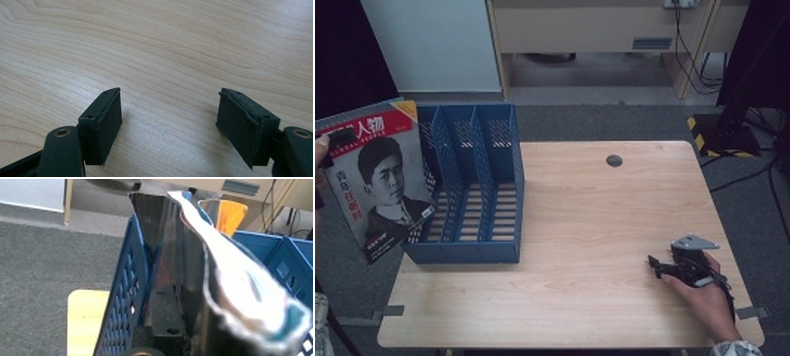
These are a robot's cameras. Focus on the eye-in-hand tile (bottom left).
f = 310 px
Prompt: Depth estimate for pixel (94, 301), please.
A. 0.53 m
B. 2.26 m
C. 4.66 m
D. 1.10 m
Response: A

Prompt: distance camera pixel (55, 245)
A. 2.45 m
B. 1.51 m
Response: B

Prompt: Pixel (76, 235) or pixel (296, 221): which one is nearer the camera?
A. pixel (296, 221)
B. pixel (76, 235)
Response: B

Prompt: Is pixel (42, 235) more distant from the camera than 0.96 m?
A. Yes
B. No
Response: A

